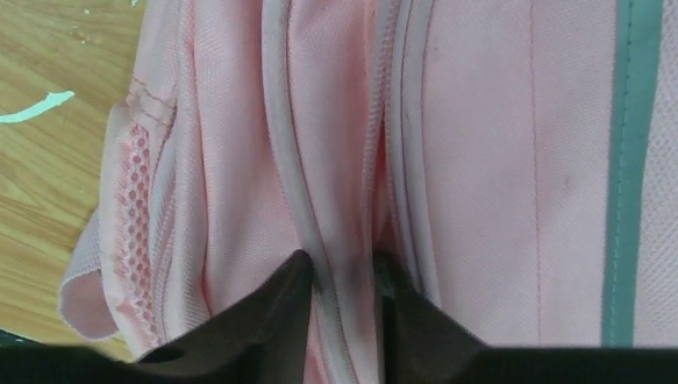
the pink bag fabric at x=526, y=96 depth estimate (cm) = 14
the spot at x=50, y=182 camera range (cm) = 20
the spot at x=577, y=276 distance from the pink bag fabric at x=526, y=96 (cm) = 6
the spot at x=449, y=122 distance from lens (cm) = 13
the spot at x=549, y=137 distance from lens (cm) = 14
